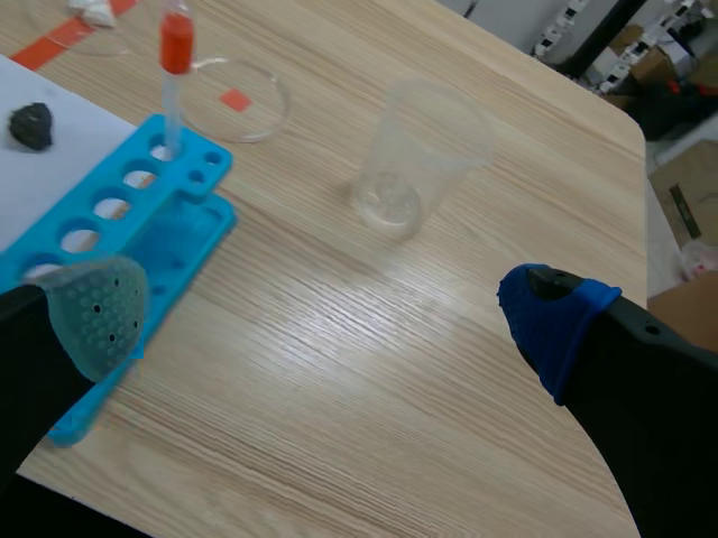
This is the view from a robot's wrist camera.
### please estimate depth for the red bulb
16.7 centimeters

